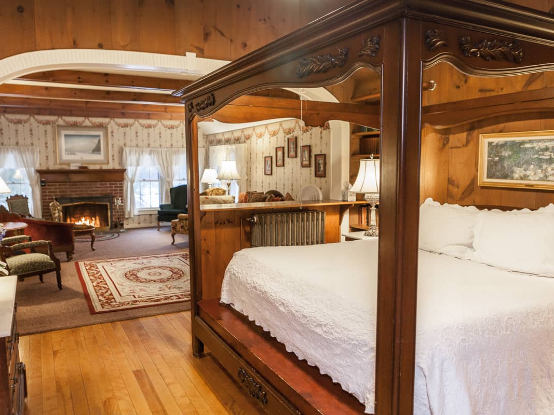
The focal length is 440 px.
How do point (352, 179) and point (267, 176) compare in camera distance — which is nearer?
point (352, 179)

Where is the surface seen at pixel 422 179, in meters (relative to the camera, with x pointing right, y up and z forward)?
(1.38, 0.27, 4.16)

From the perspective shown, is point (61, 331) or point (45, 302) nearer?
point (61, 331)

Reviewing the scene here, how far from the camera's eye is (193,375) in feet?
10.3

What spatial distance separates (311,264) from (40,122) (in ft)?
28.7

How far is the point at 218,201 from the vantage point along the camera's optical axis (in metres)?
7.45

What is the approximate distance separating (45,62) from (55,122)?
6384mm

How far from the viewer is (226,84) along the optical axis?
263 cm

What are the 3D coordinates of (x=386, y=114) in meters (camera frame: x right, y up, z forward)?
(0.35, 0.30, 1.41)

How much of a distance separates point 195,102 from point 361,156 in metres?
2.77

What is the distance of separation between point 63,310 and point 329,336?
3503mm

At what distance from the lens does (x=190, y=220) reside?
346 cm

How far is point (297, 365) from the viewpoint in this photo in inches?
91.6

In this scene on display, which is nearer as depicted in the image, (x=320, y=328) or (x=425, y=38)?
(x=425, y=38)

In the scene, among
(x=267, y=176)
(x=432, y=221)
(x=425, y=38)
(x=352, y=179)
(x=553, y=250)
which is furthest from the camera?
(x=267, y=176)

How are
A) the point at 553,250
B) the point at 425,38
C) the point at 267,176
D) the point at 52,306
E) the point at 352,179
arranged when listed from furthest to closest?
the point at 267,176 → the point at 352,179 → the point at 52,306 → the point at 553,250 → the point at 425,38

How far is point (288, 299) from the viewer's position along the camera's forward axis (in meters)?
2.50

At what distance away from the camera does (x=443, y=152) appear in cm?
408

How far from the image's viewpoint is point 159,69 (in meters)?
4.29

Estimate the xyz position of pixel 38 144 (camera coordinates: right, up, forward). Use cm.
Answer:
(-519, 137, 941)

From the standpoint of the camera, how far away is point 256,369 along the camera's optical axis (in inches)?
97.3

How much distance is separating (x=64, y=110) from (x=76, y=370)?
24.2 feet

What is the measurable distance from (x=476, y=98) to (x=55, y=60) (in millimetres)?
3663
